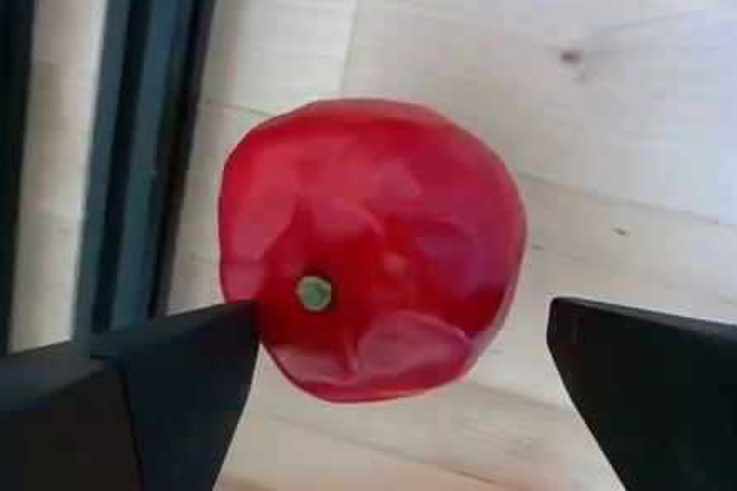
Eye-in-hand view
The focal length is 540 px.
gripper aperture needed for the red fruit in mm? A rough figure will do. Return JSON.
Answer: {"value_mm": 58}
Tell me the distance between the camera and the red fruit. Measure in mm. A rough figure will do. Return JSON.
Answer: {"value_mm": 91}
